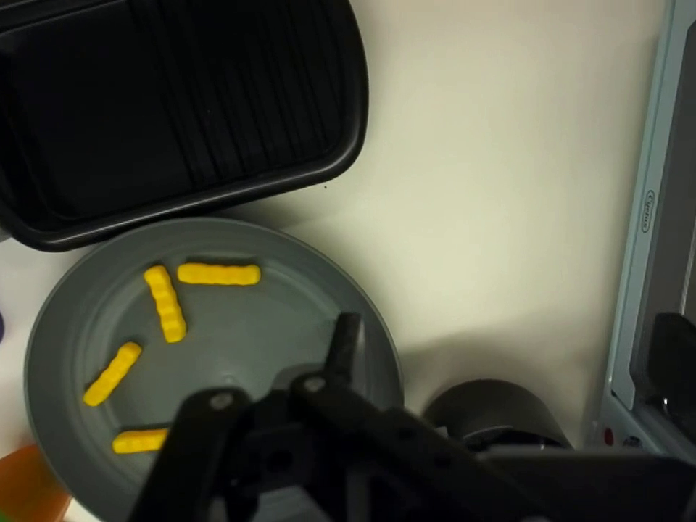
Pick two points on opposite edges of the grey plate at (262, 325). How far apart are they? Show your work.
Physical size: about 23.9 cm
Edges: (29, 416), (352, 282)
Apparent size = sqrt((352 - 29)^2 + (416 - 282)^2) = 350 px
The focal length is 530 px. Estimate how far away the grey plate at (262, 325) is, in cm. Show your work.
Distance from the camera = focal length * physical size / apparent size = 530 * 23.9 / 350 = 36.2 cm
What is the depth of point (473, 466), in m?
0.084
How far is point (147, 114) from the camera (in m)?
0.349
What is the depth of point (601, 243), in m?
0.384
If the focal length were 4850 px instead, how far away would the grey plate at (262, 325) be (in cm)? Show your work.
Distance from the camera = focal length * physical size / apparent size = 4850 * 23.9 / 350 = 331.2 cm
